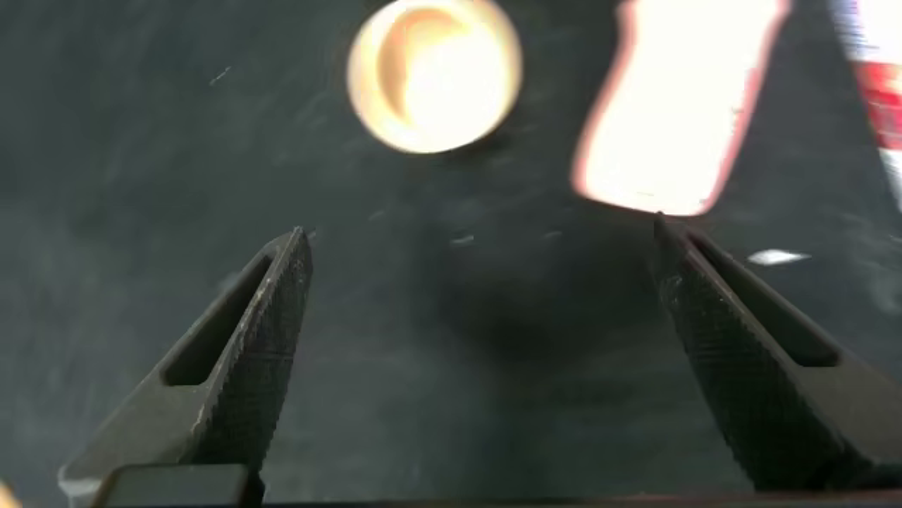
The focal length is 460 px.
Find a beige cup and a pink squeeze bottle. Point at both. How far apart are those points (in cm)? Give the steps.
Beige cup: pixel (437, 61), depth ≈ 18.8 cm
Pink squeeze bottle: pixel (674, 105), depth ≈ 17.5 cm
Difference in the image plane ≈ 9.4 cm
Depth difference = 18.8 - 17.5 = 1.3 cm
Distance = √(difference in the image plane² + depth difference²) = √(9.4² + 1.3²) = 9.5 cm
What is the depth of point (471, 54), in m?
0.185
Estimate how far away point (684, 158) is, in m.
0.183
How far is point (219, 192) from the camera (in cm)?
21.7
